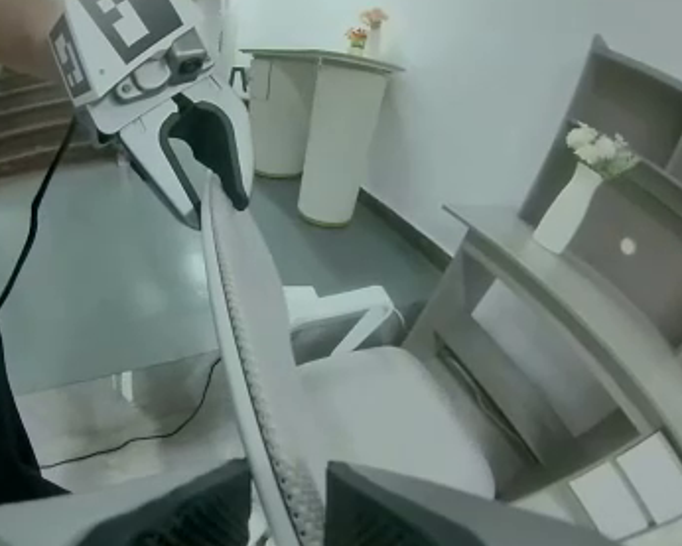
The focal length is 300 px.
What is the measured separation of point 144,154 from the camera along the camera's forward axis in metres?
0.185

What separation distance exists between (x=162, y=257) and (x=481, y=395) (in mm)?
1481

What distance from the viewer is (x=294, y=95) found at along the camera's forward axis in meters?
1.636

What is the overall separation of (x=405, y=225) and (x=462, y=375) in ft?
2.581

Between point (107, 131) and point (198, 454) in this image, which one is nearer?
point (107, 131)

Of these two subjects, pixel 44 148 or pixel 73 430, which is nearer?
pixel 73 430

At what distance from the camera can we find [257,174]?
1889mm

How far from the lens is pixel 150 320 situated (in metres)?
0.801

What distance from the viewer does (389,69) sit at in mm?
1131

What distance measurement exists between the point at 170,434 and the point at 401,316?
94.7 centimetres

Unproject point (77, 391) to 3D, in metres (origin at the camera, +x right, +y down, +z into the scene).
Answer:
(-0.739, 0.318, 0.593)

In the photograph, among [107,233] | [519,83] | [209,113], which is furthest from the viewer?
[107,233]

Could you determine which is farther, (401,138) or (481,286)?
(401,138)

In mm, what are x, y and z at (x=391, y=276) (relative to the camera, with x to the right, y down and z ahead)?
(213, 15, 1269)

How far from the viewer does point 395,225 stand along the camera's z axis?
161.6cm

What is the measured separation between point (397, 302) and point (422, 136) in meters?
0.814

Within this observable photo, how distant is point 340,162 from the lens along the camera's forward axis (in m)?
1.344

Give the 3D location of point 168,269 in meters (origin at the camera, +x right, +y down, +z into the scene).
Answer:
(-0.645, -0.029, 1.002)

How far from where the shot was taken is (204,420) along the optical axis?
0.880 m

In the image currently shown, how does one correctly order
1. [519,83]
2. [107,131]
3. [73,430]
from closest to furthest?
[107,131] → [73,430] → [519,83]

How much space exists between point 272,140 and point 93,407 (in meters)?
1.693

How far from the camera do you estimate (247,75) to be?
6.947 ft

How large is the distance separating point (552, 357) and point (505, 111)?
2.968 feet
